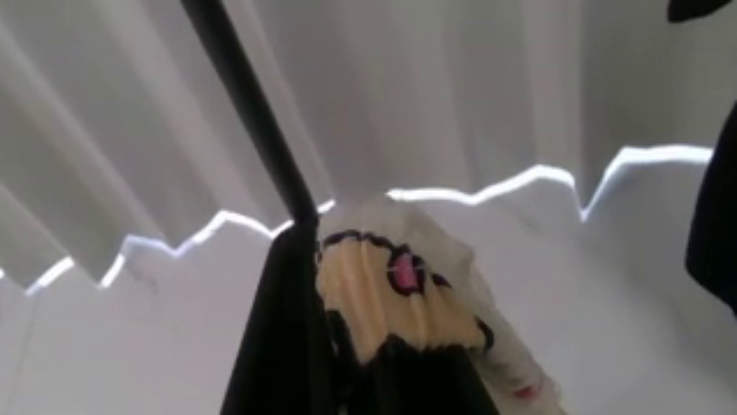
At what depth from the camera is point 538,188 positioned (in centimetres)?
144.7

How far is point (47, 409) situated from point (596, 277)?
3.368 feet

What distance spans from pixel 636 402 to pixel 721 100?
1.866 ft

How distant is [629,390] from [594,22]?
58.3 cm

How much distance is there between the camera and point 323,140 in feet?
4.74

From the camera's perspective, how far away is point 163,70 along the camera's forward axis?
124.5 centimetres

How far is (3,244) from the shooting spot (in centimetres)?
148.8

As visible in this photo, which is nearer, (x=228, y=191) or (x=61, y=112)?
(x=61, y=112)

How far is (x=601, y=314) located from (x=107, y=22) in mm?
925

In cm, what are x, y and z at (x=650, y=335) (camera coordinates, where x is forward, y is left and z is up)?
(125.5, -44.2, -20.6)

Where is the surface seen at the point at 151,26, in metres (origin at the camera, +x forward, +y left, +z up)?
(1.191, 0.347, 0.289)

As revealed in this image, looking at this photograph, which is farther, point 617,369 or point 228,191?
point 228,191

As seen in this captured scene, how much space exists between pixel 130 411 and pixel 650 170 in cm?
103.6

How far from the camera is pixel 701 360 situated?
1217 mm

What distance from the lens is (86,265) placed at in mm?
1524

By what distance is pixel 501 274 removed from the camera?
1.36 meters

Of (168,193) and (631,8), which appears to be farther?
(168,193)

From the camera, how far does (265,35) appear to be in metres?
1.21

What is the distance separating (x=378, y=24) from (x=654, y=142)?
22.76 inches

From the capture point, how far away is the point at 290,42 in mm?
1234

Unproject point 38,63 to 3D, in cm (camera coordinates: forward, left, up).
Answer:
(119.5, 54.2, 23.7)
